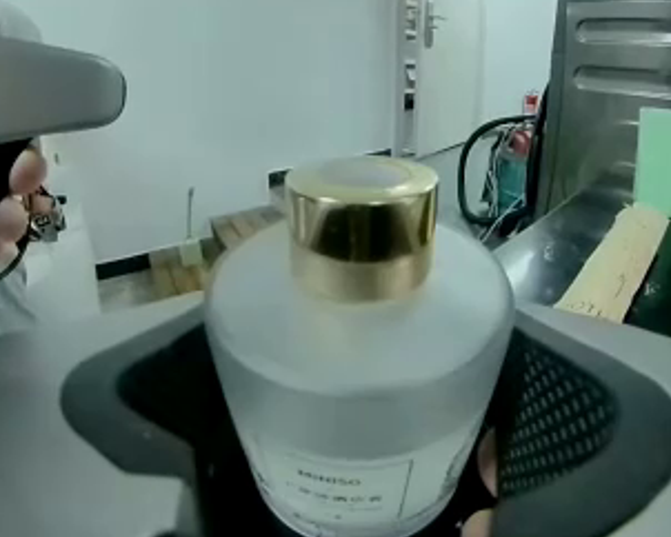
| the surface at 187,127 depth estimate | 1.5 m. |
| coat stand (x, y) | Can't see any coat stand. |
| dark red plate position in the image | Not visible. |
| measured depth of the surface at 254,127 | 1.6 m. |
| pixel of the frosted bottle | 358,360 |
